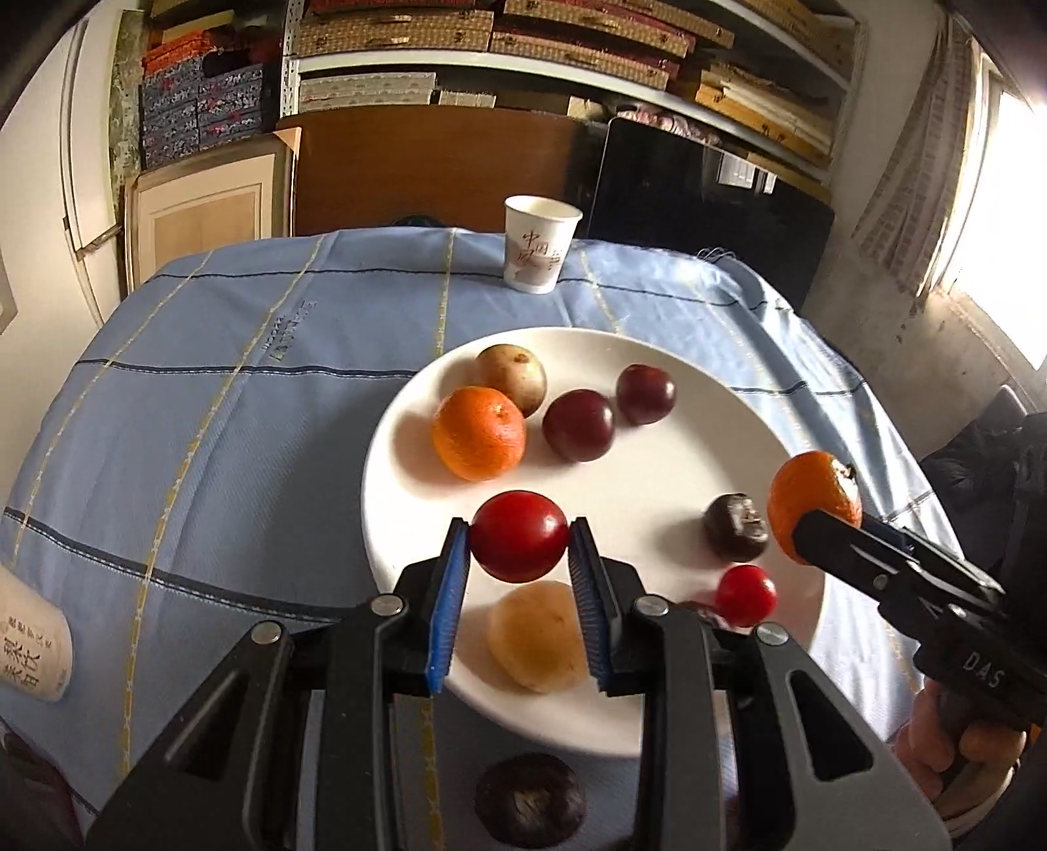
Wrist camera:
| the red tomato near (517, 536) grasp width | 1.1 in. |
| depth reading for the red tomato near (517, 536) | 4.4 in. |
